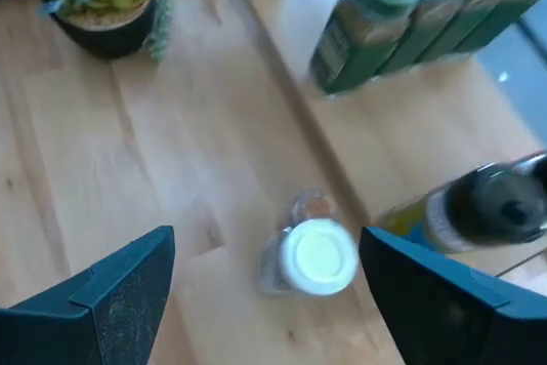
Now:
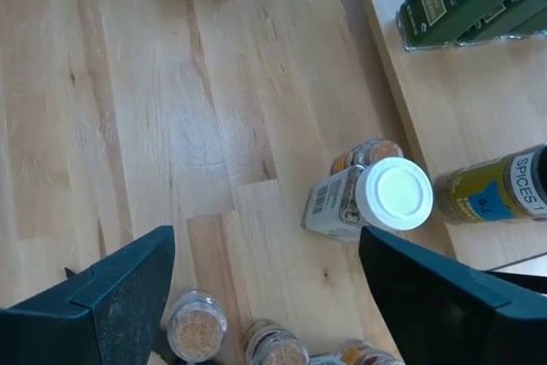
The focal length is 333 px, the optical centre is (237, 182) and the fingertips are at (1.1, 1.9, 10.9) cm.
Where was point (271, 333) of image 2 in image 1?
out of view
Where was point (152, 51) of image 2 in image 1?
[84, 142]
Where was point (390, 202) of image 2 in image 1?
[311, 267]
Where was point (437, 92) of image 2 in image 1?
[365, 133]
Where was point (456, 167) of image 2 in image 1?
[394, 204]
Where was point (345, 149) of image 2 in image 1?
[289, 201]
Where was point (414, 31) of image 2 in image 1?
[327, 79]
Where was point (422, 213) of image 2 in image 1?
[346, 274]
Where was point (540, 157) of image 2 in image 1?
[449, 196]
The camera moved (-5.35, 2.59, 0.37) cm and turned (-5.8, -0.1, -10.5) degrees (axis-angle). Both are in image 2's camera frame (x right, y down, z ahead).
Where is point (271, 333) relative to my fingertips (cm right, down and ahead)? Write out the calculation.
Match in image 1: out of view, so can't triangulate
Depth ≈ 24.6 cm
Right of the camera ≈ 2.6 cm
Down from the camera ≈ 11.3 cm
From the fingertips = (right, down, depth) − fingertips = (2.6, 11.3, 24.6) − (1.1, 1.9, 10.9) = (1.5, 9.4, 13.7) cm
Would closing now pinch that exact spot? no
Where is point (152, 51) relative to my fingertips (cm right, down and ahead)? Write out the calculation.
Match in image 1: (84, 142)
Lens distortion: small
Without the rotation = (84, 142) rotated by (5.8, 0.1, 10.5) degrees = (95, 79)
Shift in x = 95 − 152 = -57 px
Pixels from centre = 95 − 237 = -142 px
Depth = (focal length × move right − pixels from centre × move ahead) ÷ shift = (333 × (-5.35) − (-142) × 0.37) ÷ (-57) = (-1781.55 − (-52.54)) ÷ (-57) = -1729.01 ÷ (-57) = 30.3 cm
Right of the camera = (x − centre x) × depth ÷ focal length = (152 − 237) × 30.3 ÷ 333 = -7.7 cm
Down from the camera = (y − centre y) × depth ÷ focal length = (51 − 182) × 30.3 ÷ 333 = -11.9 cm
From the fingertips = (right, down, depth) − fingertips = (-7.7, -11.9, 30.3) − (1.1, 1.9, 10.9) = (-8.8, -13.8, 19.4) cm
Would closing now pinch that exact spot? no
